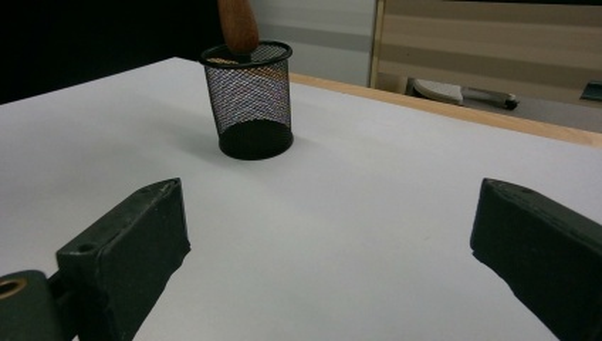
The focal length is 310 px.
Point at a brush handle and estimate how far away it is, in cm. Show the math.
Pixel: (237, 24)
Endpoints: (221, 29), (256, 22)
Apparent span = sqrt((256 - 221)^2 + (29 - 22)^2) = 36 px
True span: about 3.5 cm
Distance from the camera = focal length * true span / apparent span = 310 * 3.5 / 36 = 30.1 cm
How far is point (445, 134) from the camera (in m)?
0.355
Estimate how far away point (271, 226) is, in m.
0.238
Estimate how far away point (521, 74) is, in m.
1.180
